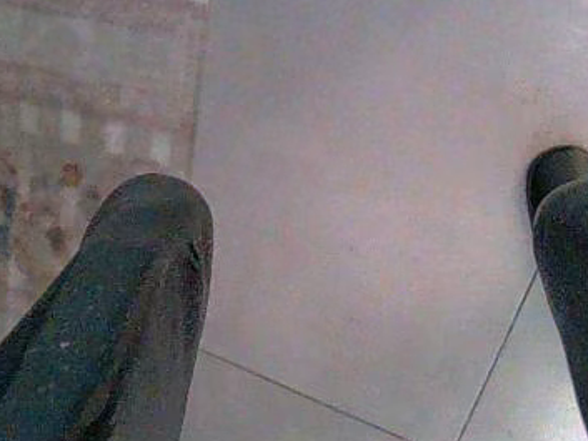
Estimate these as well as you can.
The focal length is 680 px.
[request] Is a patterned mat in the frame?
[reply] yes
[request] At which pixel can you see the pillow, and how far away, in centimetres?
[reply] not in view
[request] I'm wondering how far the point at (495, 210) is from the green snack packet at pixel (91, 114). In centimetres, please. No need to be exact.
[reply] not in the image
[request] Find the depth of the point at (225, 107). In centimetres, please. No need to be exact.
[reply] 66
